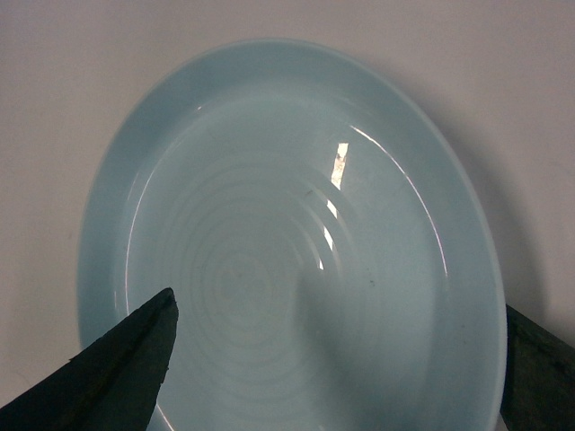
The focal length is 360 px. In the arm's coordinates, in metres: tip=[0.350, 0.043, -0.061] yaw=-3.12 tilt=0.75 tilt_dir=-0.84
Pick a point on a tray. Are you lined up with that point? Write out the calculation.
Tray: pixel (296, 260)
Going straight down, the gripper lands at: (345, 298)
Error right in the image ≈ -0.018 m
Error up in the image ≈ 0.011 m
Image right, in the arm's axes = (cos(yaw), sin(yaw)) = (cos(-3.12), sin(-3.12)) = (-1.000, -0.022)
Image up, in the arm's axes = (-sin(yaw), cos(yaw)) = (0.022, -1.000)
Move = error right * image right + error up * image up = -0.018 * (-1.000, -0.022) + 0.011 * (0.022, -1.000) = (0.018, -0.011) m
Target = tip + move = (0.350, 0.043) + (0.018, -0.011) = (0.368, 0.032) m
Distance to move = sqrt(0.018^2 + (-0.011)^2) = 0.021 m
Lined up (within 0.02 m)? 0.021 >= 0.02, so no
